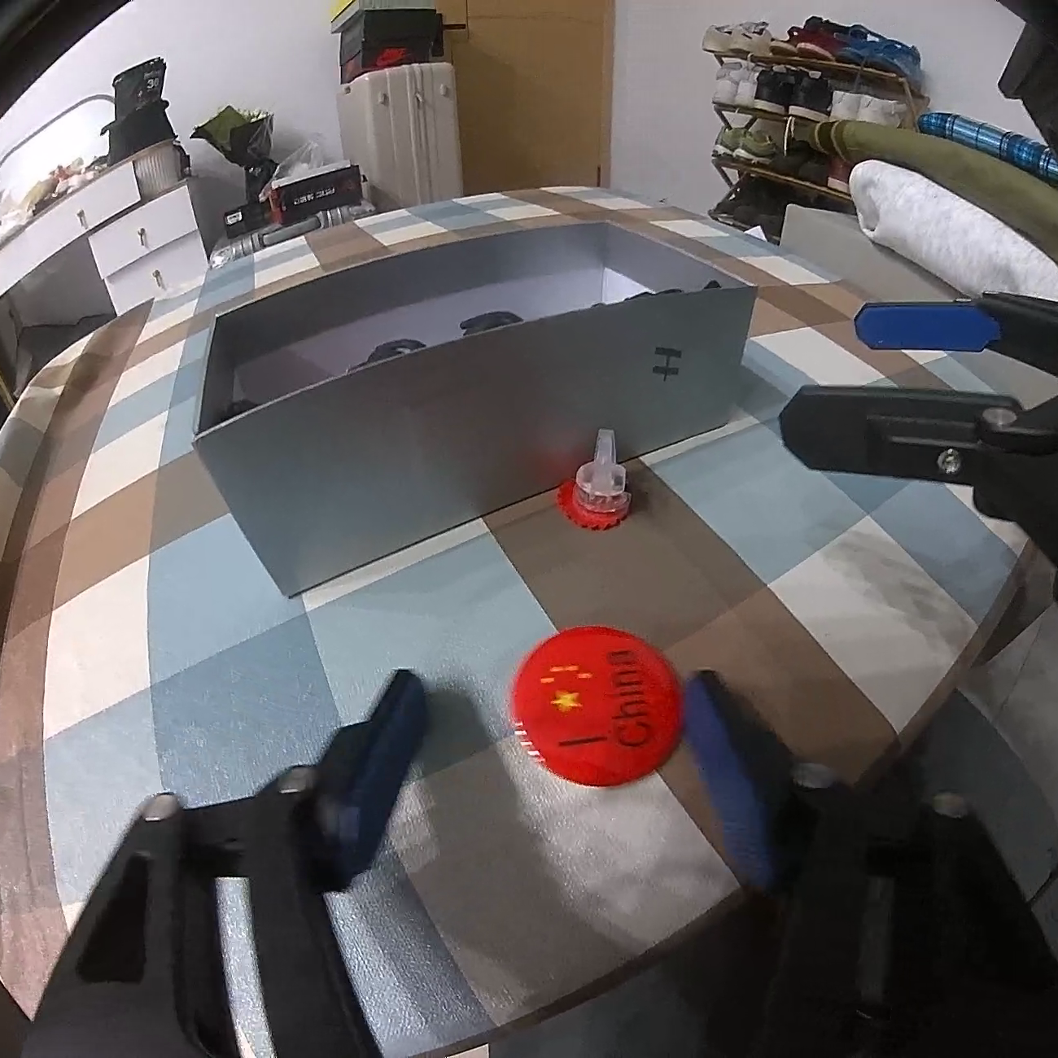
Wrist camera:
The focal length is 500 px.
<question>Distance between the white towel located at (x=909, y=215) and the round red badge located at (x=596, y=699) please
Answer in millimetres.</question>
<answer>Approx. 426 mm</answer>
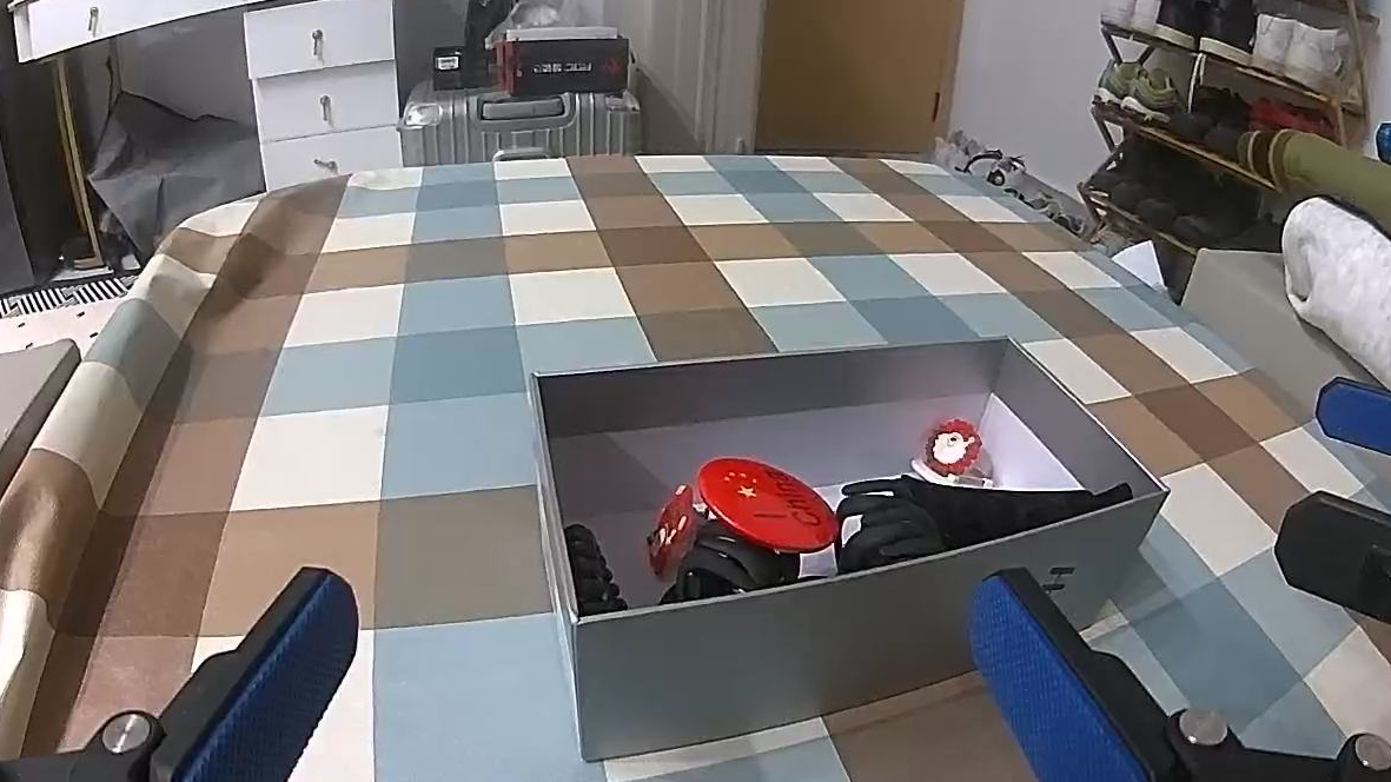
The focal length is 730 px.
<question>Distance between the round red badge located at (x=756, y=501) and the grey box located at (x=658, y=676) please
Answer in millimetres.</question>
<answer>Approx. 58 mm</answer>
